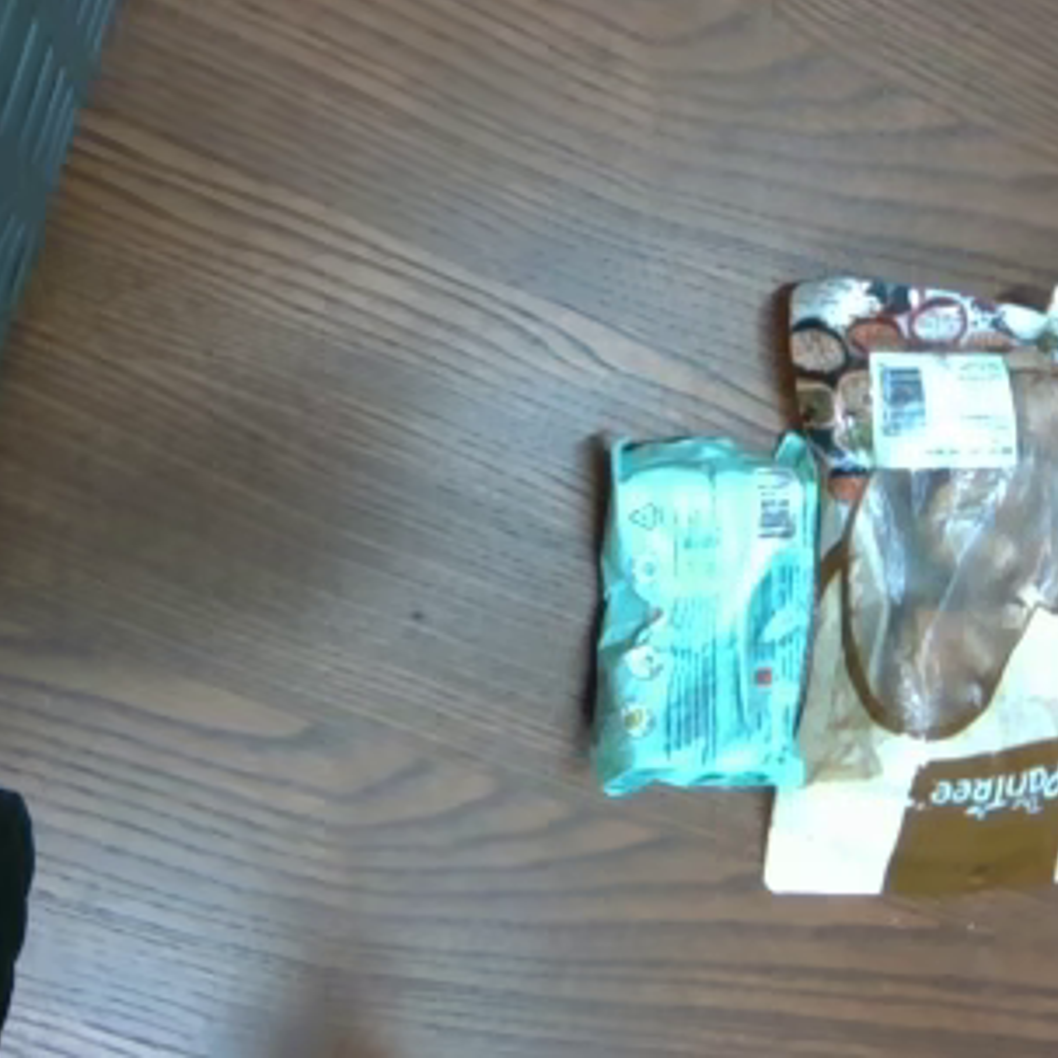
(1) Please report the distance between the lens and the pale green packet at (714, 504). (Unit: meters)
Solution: 0.382
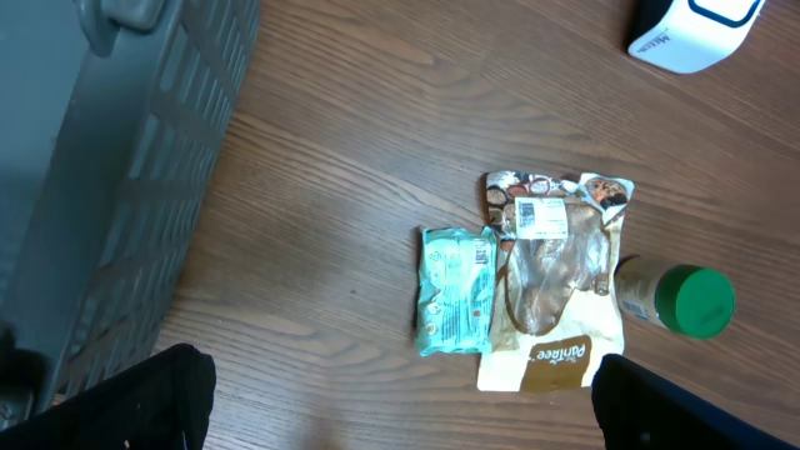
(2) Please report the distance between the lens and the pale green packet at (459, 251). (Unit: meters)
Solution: 0.382
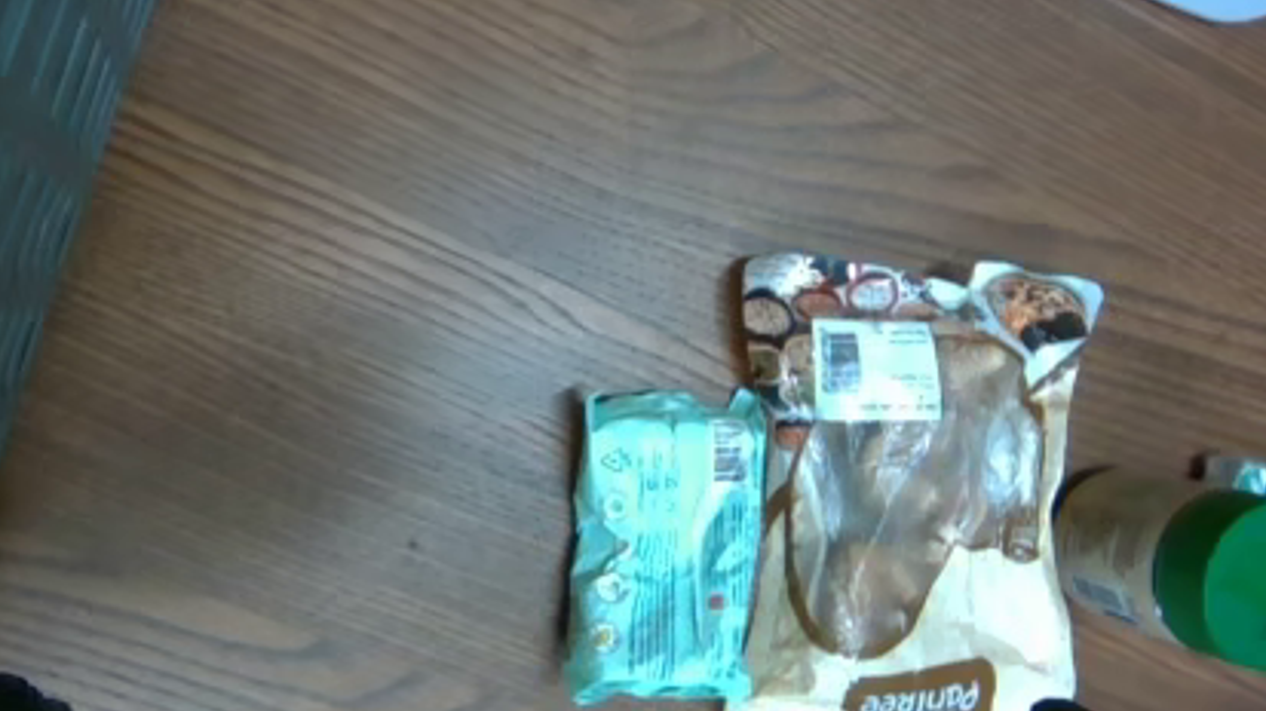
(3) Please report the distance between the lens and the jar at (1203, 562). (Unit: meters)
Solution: 0.366
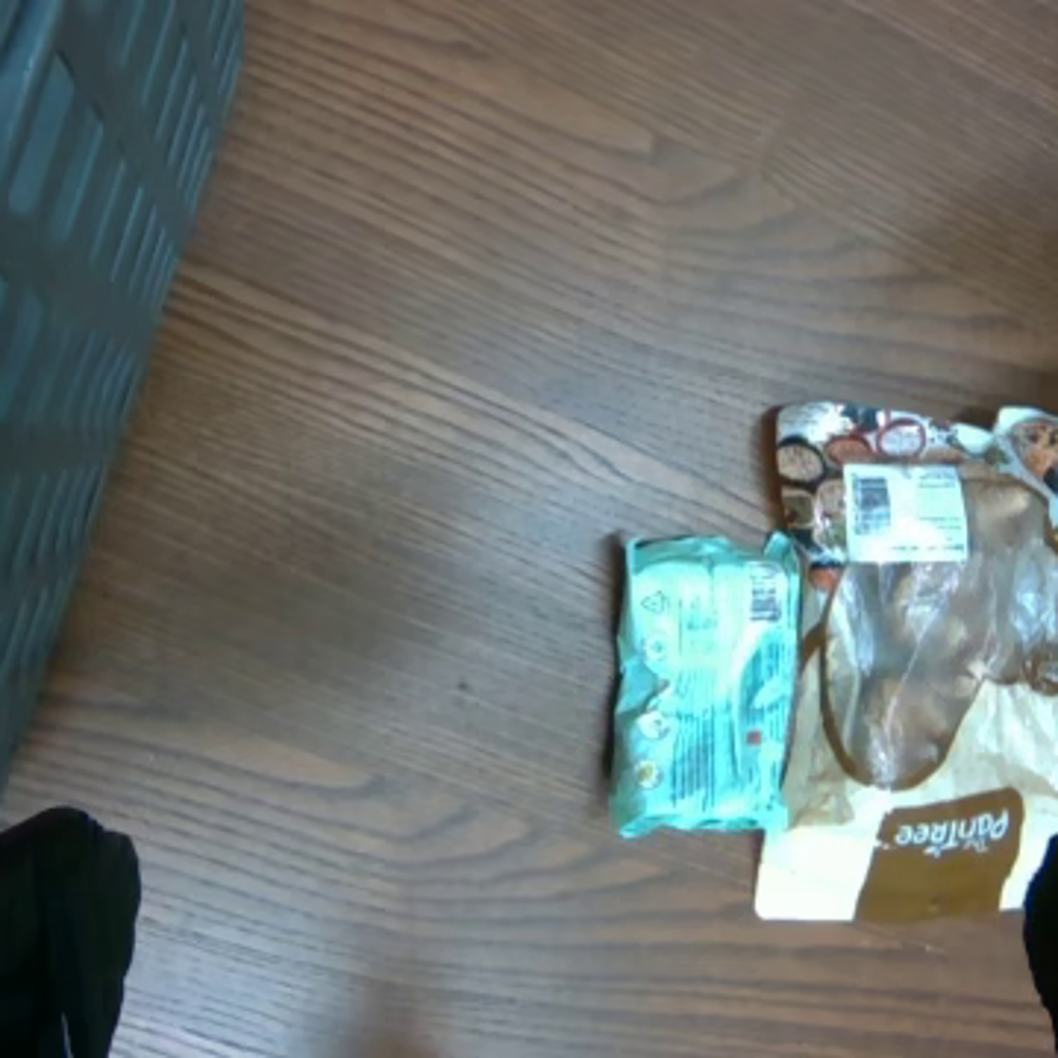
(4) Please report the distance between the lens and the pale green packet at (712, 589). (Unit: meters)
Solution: 0.382
